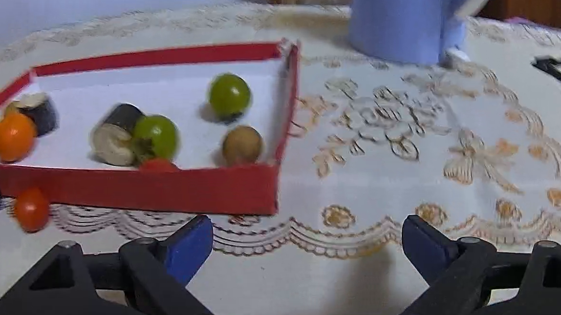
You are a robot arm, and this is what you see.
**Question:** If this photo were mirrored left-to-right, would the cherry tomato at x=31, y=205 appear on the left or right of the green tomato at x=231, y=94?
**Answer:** right

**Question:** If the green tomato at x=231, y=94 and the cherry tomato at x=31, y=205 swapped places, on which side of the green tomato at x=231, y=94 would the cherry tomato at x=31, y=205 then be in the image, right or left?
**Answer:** right

